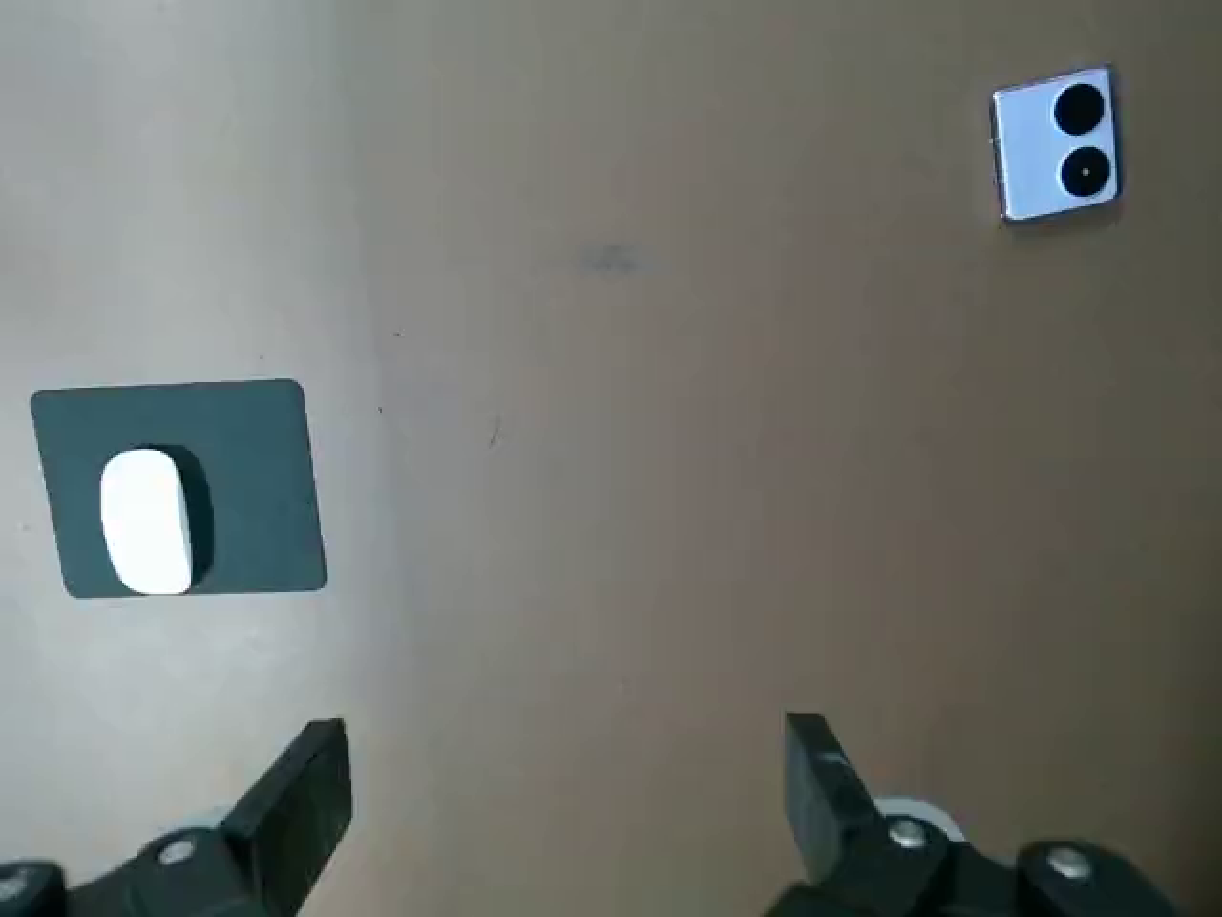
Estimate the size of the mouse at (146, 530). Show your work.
Actual span ≈ 11.0 cm
Endpoints: (136, 450), (154, 594)
Span in the image = √((154 − 136)² + (594 − 450)²) = 145 px
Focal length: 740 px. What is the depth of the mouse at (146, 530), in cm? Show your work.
Depth = focal length × actual span ÷ span in the image = 740 × 11.0 ÷ 145 = 56.1 cm
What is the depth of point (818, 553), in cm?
55.7
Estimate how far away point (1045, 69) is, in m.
0.49
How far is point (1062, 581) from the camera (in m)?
0.56
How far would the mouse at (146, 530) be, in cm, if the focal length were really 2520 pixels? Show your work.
Depth = focal length × actual span ÷ span in the image = 2520 × 11.0 ÷ 145 = 191.2 cm
